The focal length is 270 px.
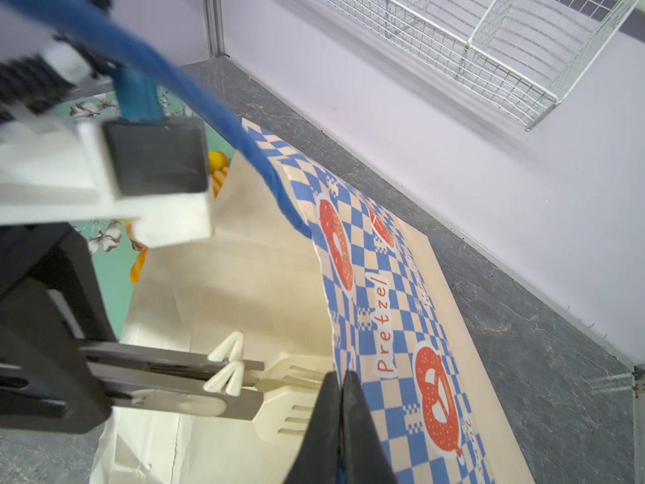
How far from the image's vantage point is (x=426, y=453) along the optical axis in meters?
0.12

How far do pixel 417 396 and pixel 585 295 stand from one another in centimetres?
57.1

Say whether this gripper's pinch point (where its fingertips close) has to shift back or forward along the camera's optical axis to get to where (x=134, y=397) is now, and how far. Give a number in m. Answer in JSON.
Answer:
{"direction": "forward", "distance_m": 0.051}

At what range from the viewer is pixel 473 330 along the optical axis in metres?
0.44

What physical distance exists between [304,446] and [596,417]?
0.58 meters

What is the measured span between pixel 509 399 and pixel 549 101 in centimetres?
37.6

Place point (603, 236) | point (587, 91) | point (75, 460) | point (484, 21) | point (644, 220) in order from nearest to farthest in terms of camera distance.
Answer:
point (484, 21) → point (75, 460) → point (587, 91) → point (644, 220) → point (603, 236)

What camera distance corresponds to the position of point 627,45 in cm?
30.2

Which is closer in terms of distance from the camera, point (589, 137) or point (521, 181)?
point (589, 137)

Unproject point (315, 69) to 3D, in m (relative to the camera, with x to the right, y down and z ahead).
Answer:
(-0.015, -0.365, 0.603)

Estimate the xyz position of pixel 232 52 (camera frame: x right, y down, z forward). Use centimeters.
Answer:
(-24.3, -48.5, 74.3)

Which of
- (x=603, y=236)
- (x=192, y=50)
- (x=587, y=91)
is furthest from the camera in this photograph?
(x=192, y=50)

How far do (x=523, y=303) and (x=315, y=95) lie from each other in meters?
0.60

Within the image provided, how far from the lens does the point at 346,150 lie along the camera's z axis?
616mm

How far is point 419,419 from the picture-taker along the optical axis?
12.4 cm

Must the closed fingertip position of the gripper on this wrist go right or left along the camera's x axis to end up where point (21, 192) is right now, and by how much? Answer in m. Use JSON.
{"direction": "left", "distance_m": 0.092}

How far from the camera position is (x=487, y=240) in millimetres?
549

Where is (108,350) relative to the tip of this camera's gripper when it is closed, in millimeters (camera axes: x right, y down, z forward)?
(-110, 2, 47)

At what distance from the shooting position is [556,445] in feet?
1.21

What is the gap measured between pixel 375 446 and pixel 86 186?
10.8cm

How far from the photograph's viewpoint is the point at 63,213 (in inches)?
3.47

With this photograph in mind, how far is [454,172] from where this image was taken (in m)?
0.52

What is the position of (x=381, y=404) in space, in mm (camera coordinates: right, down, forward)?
(26, 65, 116)

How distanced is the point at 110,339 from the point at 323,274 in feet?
0.41

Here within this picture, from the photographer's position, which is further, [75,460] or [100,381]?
[75,460]

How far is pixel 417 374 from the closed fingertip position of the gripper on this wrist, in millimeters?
63

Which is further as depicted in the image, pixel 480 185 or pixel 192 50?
pixel 192 50
